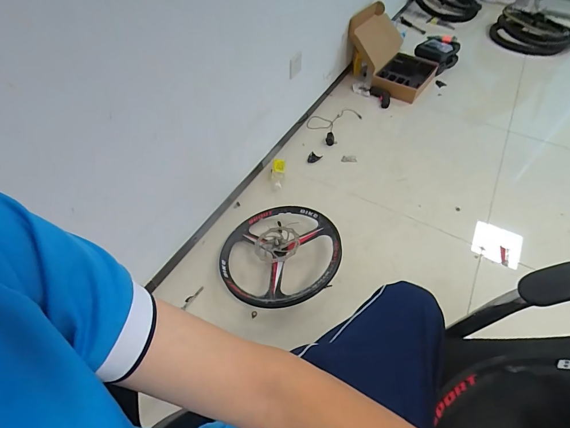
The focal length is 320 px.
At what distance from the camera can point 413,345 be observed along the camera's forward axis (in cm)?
47.6

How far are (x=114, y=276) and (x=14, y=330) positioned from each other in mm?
68

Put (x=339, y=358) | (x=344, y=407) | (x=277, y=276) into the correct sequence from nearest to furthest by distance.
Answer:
(x=344, y=407), (x=339, y=358), (x=277, y=276)

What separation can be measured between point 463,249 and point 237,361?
1130 mm

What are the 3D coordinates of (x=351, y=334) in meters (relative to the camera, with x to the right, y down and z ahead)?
(0.101, 0.184, 0.491)

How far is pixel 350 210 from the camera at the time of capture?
1.288 meters

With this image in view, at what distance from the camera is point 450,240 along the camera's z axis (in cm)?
118.8

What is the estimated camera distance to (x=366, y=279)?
113.1cm

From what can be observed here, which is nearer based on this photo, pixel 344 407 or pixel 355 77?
pixel 344 407

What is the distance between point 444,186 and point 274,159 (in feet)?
2.376

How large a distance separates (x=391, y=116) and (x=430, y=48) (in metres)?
0.565

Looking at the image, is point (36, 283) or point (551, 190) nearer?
point (36, 283)

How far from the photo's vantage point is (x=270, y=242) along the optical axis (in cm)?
110.7

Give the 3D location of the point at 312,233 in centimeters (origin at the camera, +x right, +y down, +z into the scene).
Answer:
(9.5, 6.7, 111.8)

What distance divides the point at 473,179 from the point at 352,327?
1.034m

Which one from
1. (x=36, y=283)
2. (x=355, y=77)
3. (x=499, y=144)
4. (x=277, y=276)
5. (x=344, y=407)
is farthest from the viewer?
(x=355, y=77)

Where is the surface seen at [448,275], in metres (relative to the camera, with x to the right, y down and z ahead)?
(0.582, 0.218, 1.146)

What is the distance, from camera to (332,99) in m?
1.839

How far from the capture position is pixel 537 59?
6.742 feet

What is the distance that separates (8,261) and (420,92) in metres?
2.045

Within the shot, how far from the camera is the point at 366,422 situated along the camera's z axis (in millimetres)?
303

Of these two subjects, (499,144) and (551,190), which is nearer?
(551,190)

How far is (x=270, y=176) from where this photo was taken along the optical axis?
1.397 m
